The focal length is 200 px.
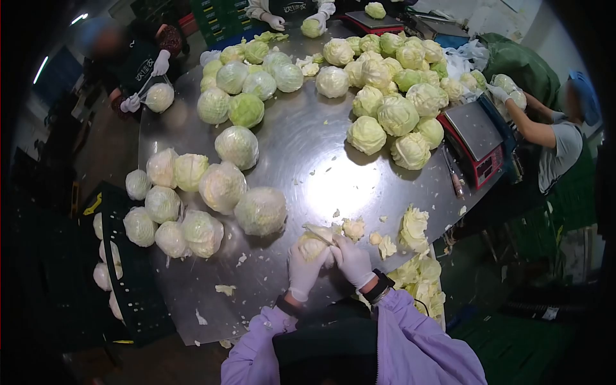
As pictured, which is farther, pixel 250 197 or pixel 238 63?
pixel 238 63

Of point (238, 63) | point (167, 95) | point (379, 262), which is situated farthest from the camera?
point (167, 95)

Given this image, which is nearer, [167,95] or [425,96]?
[425,96]

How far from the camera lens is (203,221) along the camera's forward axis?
0.47 metres

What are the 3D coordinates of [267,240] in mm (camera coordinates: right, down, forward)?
(-128, 151, 563)

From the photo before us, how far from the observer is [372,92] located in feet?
1.84

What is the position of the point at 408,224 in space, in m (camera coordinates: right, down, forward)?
(0.296, 0.106, 0.539)

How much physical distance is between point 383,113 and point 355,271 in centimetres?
42.5

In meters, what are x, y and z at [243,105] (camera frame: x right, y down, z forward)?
(-0.214, -0.269, 0.567)

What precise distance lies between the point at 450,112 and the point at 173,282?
1.17 m

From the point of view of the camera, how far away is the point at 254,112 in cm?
59.1

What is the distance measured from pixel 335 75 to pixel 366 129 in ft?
0.81

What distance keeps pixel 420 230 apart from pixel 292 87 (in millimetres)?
662

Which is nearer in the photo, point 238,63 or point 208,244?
point 208,244

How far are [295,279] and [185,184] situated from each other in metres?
0.44

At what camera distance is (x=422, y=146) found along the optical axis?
0.51 m

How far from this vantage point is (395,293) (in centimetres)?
36.3

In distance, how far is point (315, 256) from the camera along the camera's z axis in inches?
16.72

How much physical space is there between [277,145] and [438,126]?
0.55m

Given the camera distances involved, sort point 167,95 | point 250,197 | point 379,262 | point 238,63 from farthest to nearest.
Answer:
point 167,95 > point 238,63 > point 379,262 > point 250,197

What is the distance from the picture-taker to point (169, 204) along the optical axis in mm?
518

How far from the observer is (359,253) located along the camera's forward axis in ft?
1.38

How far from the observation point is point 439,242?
1266mm
